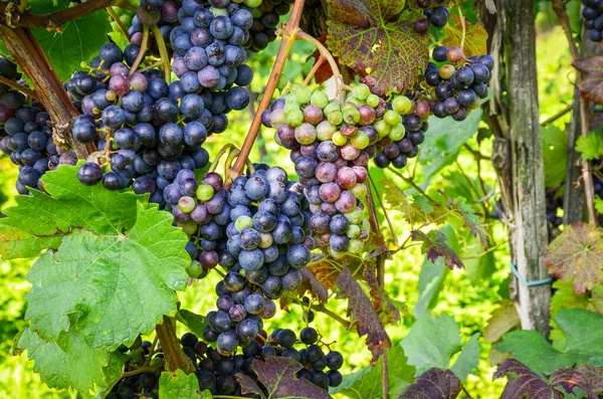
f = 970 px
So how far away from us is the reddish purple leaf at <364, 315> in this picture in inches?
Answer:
around 32.8 inches
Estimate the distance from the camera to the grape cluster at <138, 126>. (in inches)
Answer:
around 29.3 inches
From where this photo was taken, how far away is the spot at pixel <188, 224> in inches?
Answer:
around 30.0 inches
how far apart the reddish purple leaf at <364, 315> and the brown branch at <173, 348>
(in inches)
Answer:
around 6.6 inches
